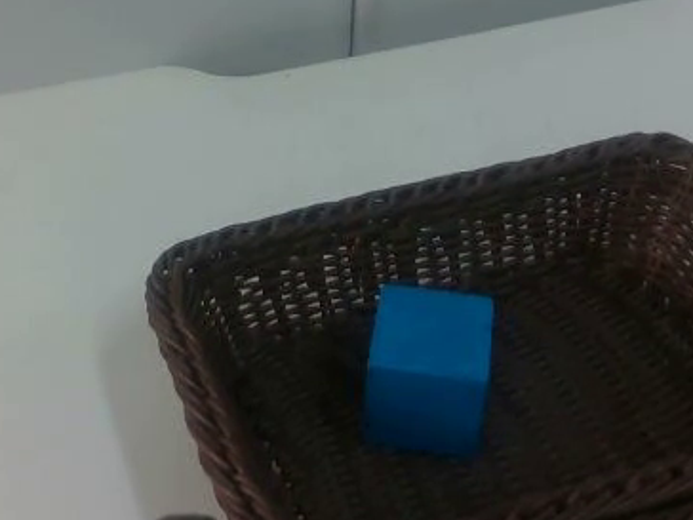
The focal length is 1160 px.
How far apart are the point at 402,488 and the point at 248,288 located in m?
0.115

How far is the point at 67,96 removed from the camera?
0.719 metres

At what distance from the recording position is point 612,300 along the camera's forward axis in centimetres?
58.7

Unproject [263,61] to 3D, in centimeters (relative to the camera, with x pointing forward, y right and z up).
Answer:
(77.7, -5.5, 13.2)

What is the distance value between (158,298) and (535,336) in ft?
0.608

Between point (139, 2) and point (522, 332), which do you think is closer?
point (522, 332)

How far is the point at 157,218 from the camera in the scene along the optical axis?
63.9 centimetres

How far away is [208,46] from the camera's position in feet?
2.465

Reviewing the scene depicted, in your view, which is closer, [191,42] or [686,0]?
[191,42]

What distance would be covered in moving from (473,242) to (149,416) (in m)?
0.176

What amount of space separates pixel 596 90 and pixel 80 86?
322 millimetres

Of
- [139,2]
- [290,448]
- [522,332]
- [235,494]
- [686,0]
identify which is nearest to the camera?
[235,494]

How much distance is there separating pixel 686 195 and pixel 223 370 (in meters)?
0.242

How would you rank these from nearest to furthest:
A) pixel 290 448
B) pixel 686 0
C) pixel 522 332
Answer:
1. pixel 290 448
2. pixel 522 332
3. pixel 686 0

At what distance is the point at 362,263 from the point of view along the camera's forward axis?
55.4 cm

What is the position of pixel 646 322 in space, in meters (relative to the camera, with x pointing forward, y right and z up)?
(0.576, 0.143, -0.030)

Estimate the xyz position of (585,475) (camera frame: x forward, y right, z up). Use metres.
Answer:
(0.507, 0.101, -0.092)

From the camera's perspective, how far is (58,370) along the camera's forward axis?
554 millimetres

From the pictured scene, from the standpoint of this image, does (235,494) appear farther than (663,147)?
No

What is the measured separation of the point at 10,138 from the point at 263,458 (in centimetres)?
29.3

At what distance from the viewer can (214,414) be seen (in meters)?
0.452

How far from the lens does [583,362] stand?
556mm

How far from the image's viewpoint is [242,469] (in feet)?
1.413
